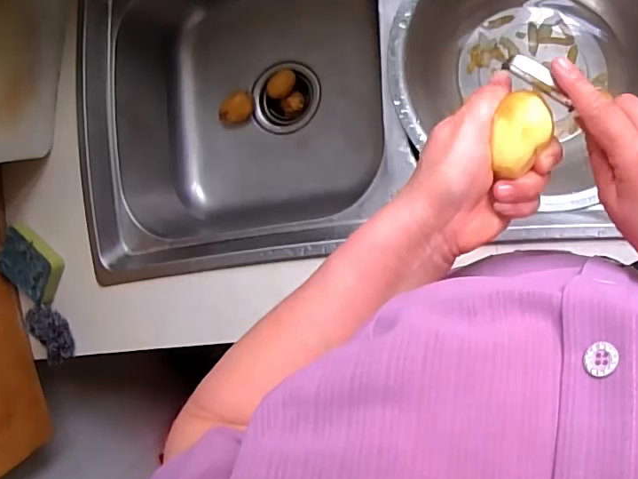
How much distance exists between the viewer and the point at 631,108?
282mm

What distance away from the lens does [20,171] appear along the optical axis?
68.1 centimetres

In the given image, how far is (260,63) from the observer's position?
79.6 centimetres

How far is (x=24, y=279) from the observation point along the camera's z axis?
669 millimetres

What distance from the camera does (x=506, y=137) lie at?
310 mm

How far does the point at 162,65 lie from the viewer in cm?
76.2

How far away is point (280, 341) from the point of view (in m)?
0.348

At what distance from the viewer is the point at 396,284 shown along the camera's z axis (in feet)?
1.099
